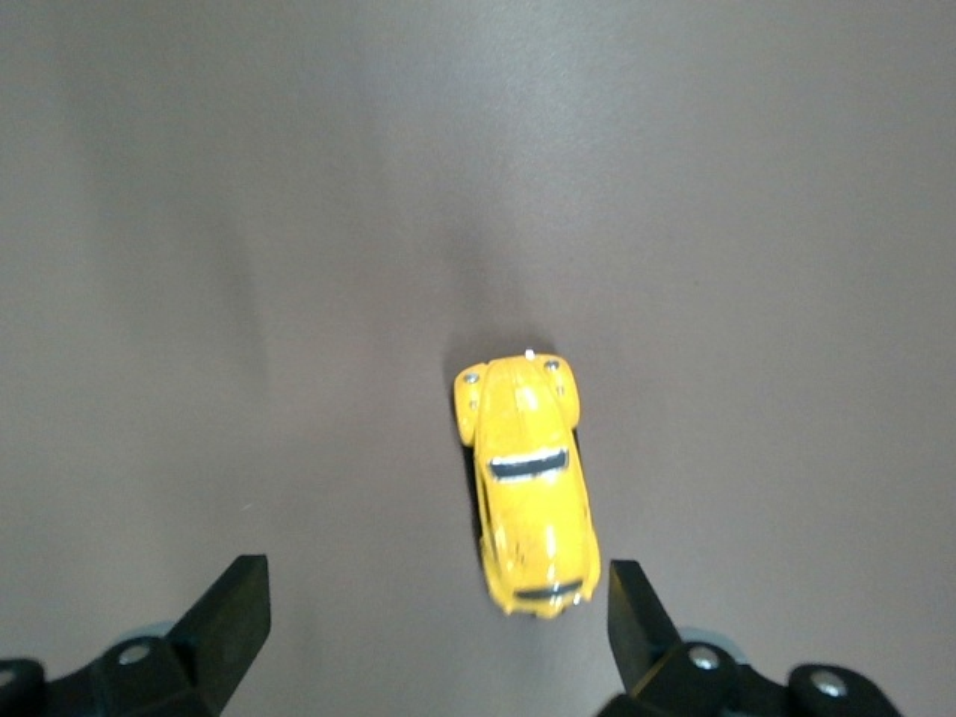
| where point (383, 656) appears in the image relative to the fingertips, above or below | below |
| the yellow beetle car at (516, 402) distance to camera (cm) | 21 |
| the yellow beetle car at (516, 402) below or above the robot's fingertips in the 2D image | above |
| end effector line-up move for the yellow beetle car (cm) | 2 to the right; 4 up |
